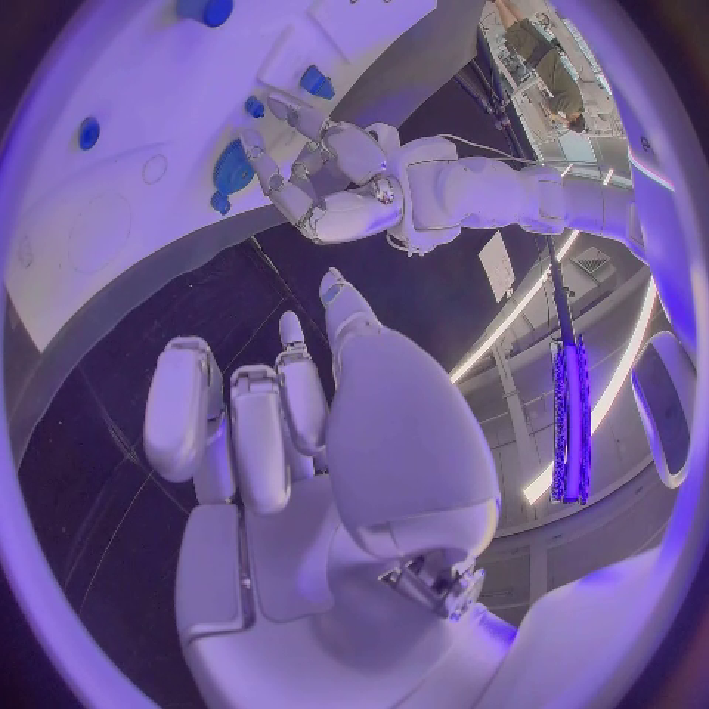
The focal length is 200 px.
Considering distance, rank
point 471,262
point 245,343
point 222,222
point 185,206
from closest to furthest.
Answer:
point 185,206 < point 222,222 < point 245,343 < point 471,262

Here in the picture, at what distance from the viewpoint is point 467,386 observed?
287.7cm

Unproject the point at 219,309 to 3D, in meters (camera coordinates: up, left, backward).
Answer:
(0.141, 0.516, -0.700)

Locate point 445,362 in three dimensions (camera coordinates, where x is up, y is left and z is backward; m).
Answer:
(-0.045, -0.587, -1.122)

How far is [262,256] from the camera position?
35.06 inches

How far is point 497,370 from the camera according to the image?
236.3 cm

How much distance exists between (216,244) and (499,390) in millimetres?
3110

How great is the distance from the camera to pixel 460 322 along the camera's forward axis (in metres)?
1.053

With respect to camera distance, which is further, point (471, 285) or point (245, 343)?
point (471, 285)

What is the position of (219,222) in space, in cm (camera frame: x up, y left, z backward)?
(15.4, 18.8, -23.4)

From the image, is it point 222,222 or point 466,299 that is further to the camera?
point 466,299

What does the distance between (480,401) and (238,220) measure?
128.60 inches

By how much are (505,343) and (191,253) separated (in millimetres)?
3624

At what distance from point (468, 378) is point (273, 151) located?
3.409 m

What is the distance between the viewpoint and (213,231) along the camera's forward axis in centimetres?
23.5

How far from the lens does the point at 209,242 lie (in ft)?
0.805

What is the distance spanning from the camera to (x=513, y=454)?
1758 mm

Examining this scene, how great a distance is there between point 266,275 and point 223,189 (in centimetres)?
78.9

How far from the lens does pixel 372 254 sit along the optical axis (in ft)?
2.848

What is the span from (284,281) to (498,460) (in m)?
2.714

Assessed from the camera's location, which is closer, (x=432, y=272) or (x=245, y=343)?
(x=245, y=343)

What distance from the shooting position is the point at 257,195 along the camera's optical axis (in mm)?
268

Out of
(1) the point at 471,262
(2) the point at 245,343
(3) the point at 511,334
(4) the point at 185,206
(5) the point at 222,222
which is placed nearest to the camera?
(4) the point at 185,206
